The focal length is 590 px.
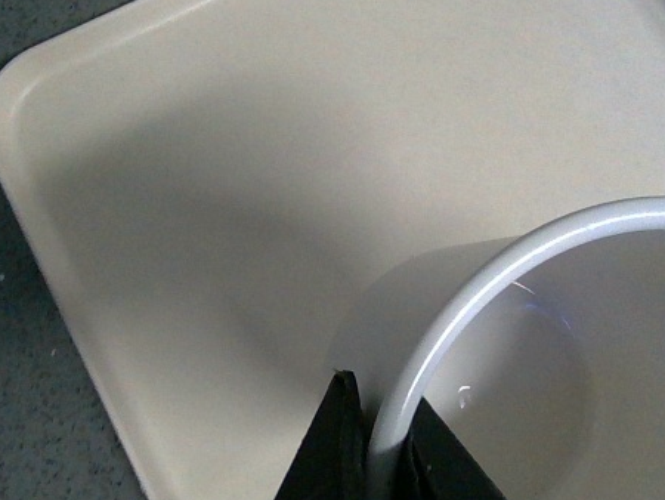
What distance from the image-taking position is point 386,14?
0.26 m

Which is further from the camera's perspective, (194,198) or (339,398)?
(194,198)

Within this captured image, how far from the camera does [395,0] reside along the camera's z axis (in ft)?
0.86

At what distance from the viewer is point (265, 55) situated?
9.86 inches

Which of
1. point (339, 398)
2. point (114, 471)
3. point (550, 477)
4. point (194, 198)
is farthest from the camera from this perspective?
point (194, 198)

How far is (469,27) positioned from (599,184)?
0.09 metres

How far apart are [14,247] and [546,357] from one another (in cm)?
19.5

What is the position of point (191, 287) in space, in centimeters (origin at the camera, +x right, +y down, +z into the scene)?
(-5.4, 1.5, 22.6)

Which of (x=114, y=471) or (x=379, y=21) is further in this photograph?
(x=379, y=21)

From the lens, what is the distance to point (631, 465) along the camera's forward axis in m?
0.15

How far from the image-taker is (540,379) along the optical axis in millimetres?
167

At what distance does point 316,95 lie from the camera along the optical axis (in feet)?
0.82

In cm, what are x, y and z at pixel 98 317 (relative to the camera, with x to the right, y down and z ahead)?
(-8.9, 2.5, 21.9)

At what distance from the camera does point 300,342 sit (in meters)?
0.22

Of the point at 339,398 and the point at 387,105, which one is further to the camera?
the point at 387,105

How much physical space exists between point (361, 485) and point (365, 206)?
17.4 centimetres

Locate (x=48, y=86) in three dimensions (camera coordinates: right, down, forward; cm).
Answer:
(-11.6, -6.6, 23.6)

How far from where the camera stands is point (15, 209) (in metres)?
0.22

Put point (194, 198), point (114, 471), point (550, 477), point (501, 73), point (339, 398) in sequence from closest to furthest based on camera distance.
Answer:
point (339, 398) → point (550, 477) → point (114, 471) → point (194, 198) → point (501, 73)

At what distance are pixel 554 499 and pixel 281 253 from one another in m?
0.13

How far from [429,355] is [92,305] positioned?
17.6 cm

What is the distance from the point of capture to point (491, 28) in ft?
0.86

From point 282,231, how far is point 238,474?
9.3cm
